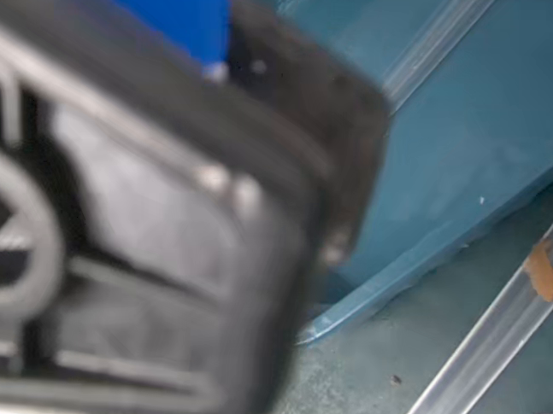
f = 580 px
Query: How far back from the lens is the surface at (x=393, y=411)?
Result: 10 in
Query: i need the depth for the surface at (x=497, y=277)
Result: 10 in
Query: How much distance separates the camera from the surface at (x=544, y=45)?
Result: 10 in
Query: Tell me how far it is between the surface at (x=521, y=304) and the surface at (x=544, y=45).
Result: 4 in
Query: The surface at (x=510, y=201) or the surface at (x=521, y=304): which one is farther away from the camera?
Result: the surface at (x=521, y=304)
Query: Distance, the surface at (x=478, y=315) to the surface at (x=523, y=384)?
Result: 1 in
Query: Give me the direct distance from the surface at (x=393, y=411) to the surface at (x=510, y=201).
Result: 4 in
